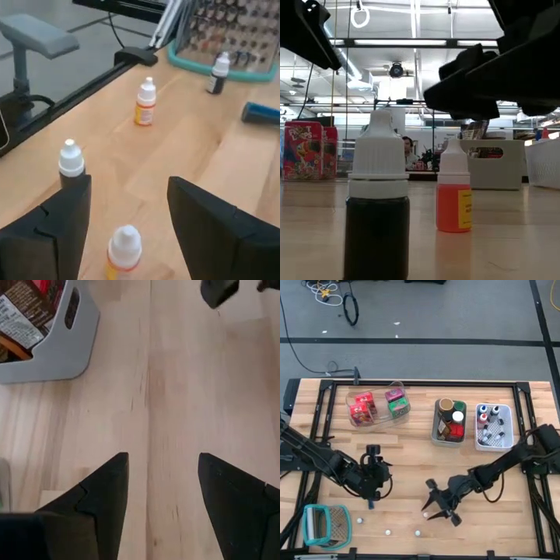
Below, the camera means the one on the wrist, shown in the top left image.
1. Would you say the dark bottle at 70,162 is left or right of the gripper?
left
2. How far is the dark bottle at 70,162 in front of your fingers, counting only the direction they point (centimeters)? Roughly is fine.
6
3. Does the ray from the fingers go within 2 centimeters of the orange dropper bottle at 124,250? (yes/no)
No.
